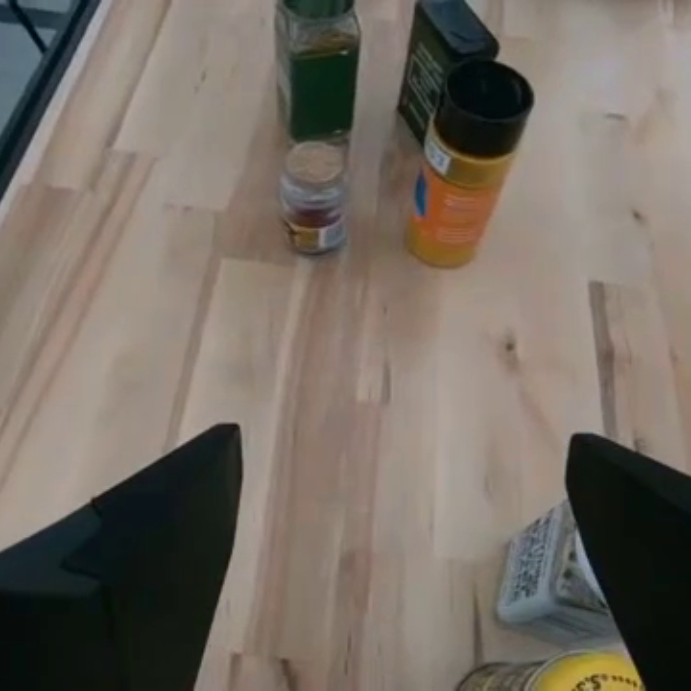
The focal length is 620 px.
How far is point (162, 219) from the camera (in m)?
0.383
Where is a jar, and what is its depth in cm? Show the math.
Position in the image: (315, 162)
Endpoints: (313, 142), (313, 254)
Apparent size = 254 − 142 = 112 px
Actual size ≈ 6.3 cm
Distance from the camera = focal length × actual size / apparent size = 620 × 6.3 / 112 = 34.9 cm
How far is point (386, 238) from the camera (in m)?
0.389
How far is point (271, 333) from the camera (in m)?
0.350
